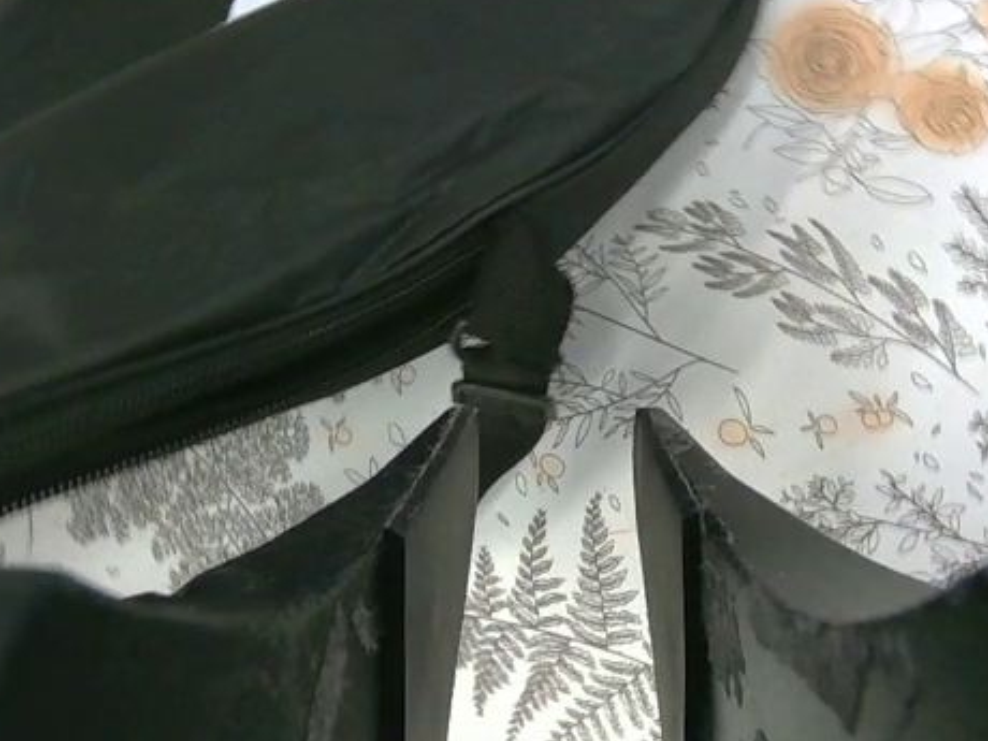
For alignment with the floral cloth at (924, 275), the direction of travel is right.
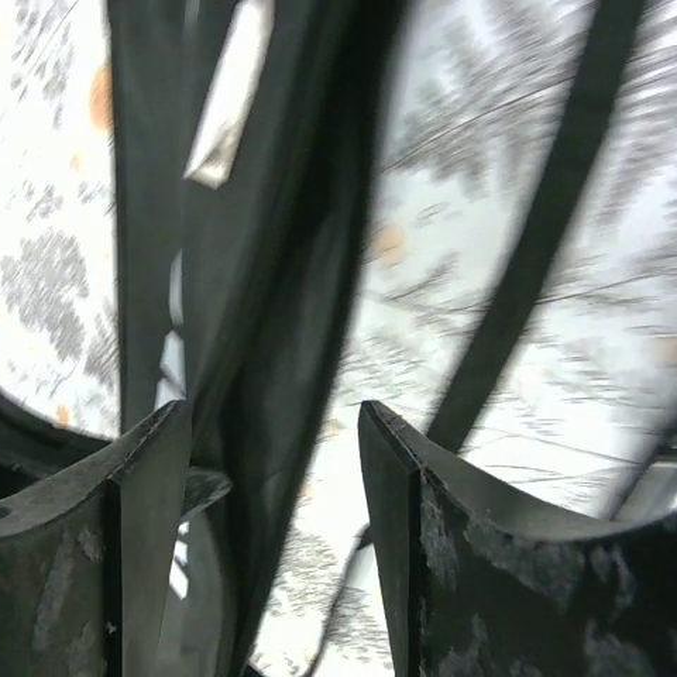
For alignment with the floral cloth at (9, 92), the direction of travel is left.
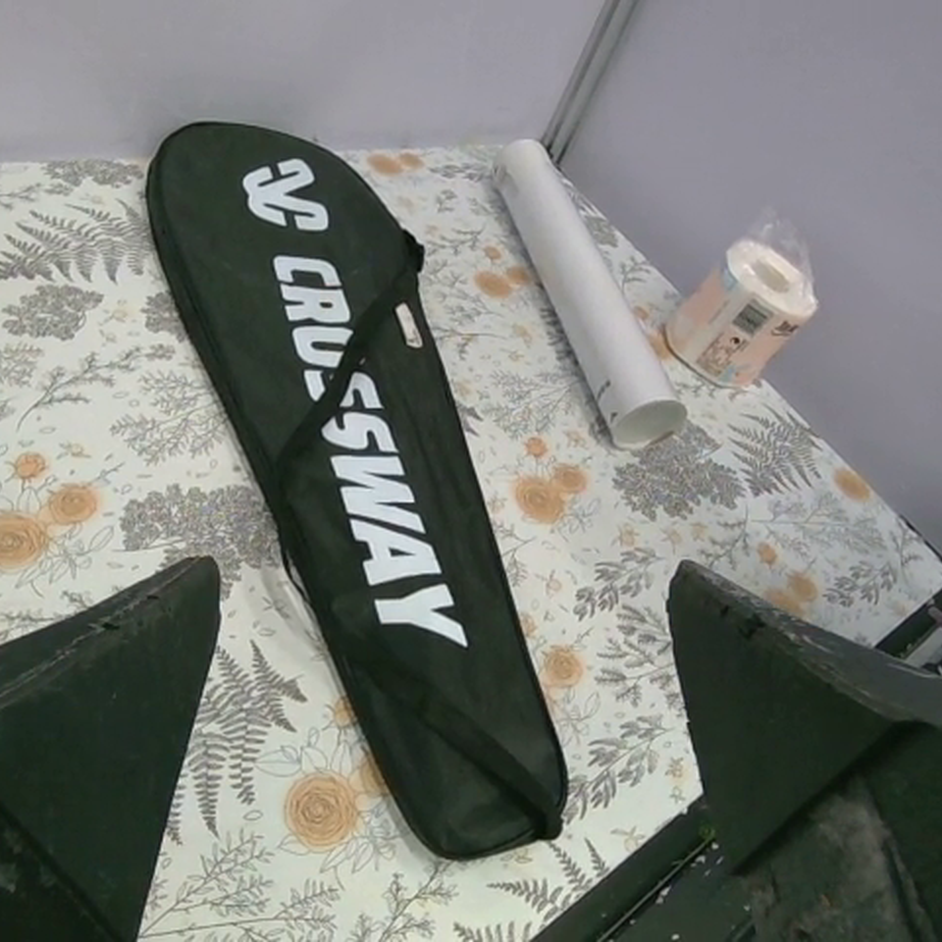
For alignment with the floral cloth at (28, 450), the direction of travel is left.
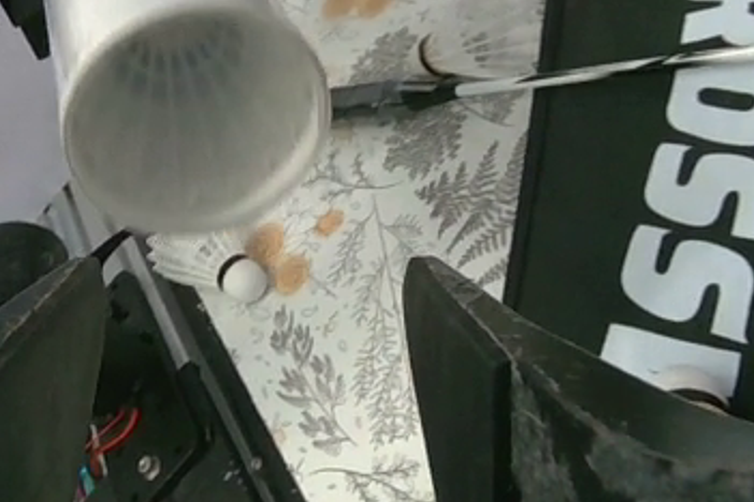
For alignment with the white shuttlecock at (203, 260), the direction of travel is left.
